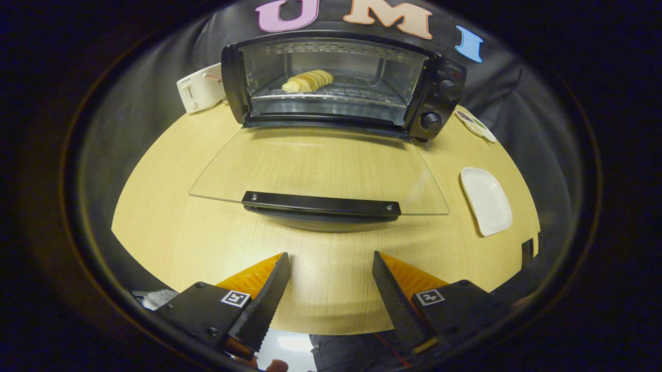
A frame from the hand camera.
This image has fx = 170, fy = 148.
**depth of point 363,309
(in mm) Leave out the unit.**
125

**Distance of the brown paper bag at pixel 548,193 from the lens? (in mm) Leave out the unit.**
not in this picture

